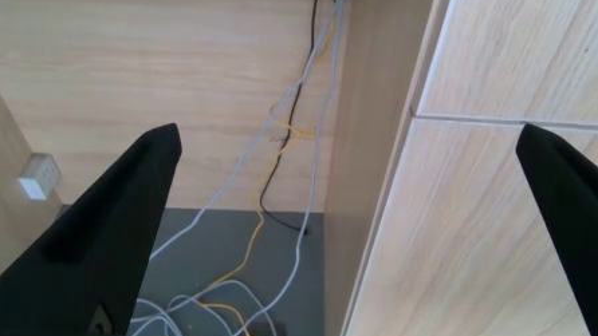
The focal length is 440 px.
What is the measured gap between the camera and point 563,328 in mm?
676

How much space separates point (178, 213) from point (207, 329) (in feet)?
1.119

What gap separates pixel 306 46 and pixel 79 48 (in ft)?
1.502

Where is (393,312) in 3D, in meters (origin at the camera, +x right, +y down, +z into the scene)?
(0.139, 0.211, 0.638)

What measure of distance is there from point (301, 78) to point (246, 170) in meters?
0.336

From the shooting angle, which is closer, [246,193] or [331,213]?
[331,213]

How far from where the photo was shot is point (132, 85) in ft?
3.158

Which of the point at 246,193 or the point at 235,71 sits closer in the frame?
the point at 235,71

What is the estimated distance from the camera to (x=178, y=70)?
0.926 metres

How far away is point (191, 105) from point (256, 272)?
0.460 m

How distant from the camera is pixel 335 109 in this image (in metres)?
0.973

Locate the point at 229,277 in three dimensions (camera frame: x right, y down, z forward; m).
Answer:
(-0.174, 0.283, 1.141)

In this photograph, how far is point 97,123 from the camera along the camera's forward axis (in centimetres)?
105.4

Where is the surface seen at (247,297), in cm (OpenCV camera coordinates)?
(-12.6, 32.6, 111.2)

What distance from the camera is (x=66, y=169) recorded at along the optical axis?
3.879ft

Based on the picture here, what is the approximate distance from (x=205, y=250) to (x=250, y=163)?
0.268 meters

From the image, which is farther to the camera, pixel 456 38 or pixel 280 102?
pixel 280 102

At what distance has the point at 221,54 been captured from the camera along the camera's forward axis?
89.1cm

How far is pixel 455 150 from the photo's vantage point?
392 millimetres

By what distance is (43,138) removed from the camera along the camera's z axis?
109.7 centimetres

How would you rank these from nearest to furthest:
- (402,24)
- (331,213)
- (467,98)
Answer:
1. (467,98)
2. (402,24)
3. (331,213)

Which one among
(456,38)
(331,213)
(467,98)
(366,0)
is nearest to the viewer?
(456,38)

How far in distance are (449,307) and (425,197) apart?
0.263 m
